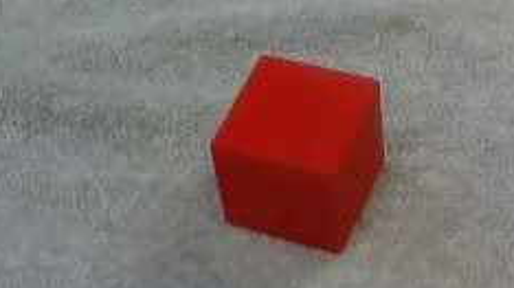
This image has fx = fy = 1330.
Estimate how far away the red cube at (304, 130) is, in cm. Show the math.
True size ≈ 5.4 cm
Endpoints: (275, 236), (322, 66)
Size in pixels = √((322 - 275)² + (236 - 66)²) = 176 px
Distance = focal length × true size / size in pixels = 1330 × 5.4 / 176 = 40.8 cm
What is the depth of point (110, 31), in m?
0.50
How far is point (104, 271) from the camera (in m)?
0.42
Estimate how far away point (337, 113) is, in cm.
40.0
